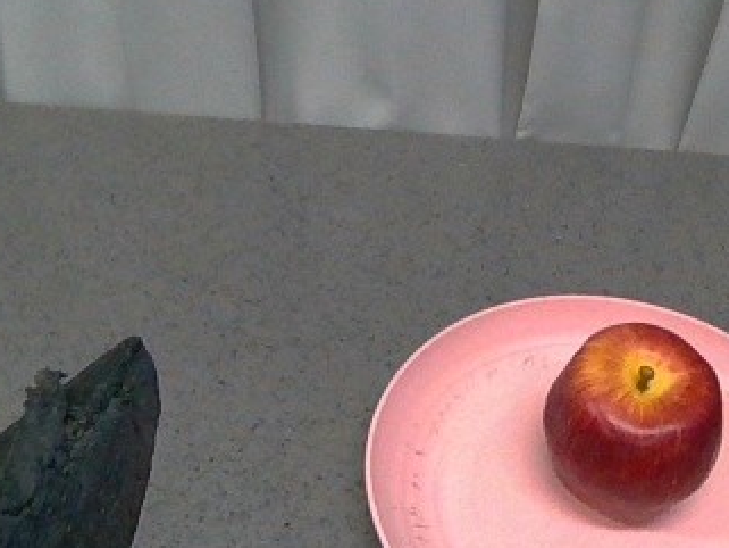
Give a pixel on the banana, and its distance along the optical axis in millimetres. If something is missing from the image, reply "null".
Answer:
null
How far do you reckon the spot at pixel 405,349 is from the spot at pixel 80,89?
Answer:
The distance from the spot at pixel 405,349 to the spot at pixel 80,89 is 386 millimetres.
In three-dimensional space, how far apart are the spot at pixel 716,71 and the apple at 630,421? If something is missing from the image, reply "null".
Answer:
The segment joining the spot at pixel 716,71 and the apple at 630,421 has a length of 364 millimetres.
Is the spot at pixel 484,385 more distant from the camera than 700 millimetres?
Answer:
No
